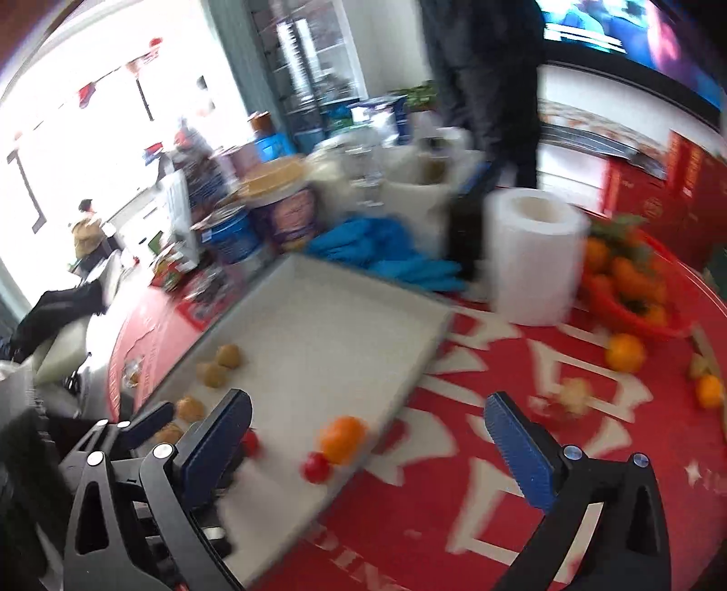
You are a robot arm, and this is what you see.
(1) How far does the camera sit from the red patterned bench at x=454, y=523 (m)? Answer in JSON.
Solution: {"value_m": 0.136}
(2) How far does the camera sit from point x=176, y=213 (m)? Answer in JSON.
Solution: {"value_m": 0.308}
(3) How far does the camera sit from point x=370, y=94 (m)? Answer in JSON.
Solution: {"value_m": 1.478}
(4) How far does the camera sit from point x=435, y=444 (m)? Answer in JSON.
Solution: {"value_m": 0.177}
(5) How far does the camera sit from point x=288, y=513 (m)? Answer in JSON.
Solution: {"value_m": 0.157}
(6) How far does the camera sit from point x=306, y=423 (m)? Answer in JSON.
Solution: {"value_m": 0.206}
